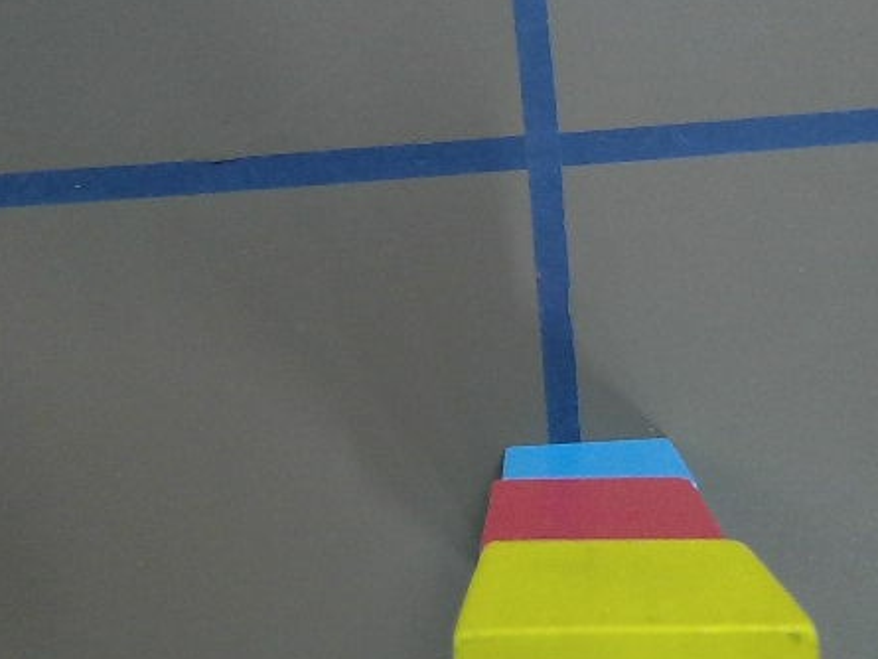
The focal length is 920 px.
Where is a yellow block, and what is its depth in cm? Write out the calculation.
Position in the image: (608, 642)
Edge pixels: (456, 642), (815, 642)
Size in pixels = 815 - 456 = 359 px
True size: about 5.6 cm
Distance = focal length * true size / size in pixels = 920 * 5.6 / 359 = 14.4 cm
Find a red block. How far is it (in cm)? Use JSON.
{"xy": [565, 508], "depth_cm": 19.9}
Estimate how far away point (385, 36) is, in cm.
26.9
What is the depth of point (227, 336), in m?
0.274
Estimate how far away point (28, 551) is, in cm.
27.7
